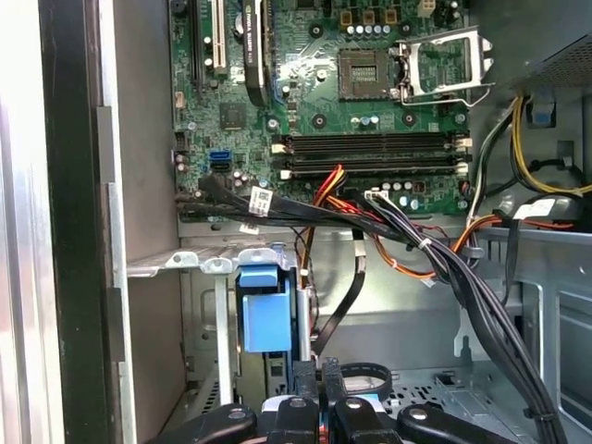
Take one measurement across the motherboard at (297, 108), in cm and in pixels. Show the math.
True size ≈ 24.1 cm
Opposite edges: (174, 108), (465, 108)
Size in the image = 465 - 174 = 291 px
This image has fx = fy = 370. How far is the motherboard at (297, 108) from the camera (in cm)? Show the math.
Depth = focal length × true size / size in the image = 370 × 24.1 / 291 = 30.6 cm
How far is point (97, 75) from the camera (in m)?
0.151
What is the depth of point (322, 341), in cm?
28.0
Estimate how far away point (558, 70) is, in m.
0.242
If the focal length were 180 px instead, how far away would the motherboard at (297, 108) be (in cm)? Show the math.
Depth = focal length × true size / size in the image = 180 × 24.1 / 291 = 14.9 cm
